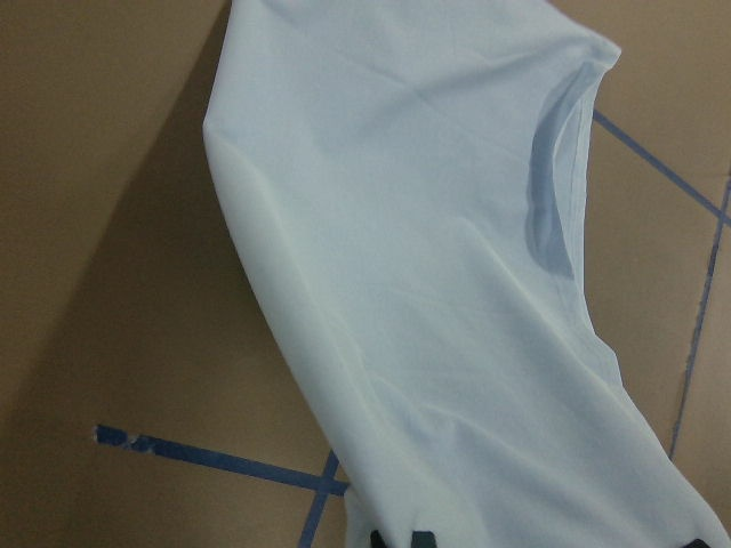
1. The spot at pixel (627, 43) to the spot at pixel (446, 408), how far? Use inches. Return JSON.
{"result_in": 16.4}
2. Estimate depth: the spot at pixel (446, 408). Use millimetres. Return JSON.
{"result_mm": 366}
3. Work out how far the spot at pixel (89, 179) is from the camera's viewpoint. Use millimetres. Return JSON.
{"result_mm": 300}
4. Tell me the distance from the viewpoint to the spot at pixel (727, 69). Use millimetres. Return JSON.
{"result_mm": 619}
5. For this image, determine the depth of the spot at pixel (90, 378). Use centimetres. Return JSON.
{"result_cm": 29.5}
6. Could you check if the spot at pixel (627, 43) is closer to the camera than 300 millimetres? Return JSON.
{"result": false}
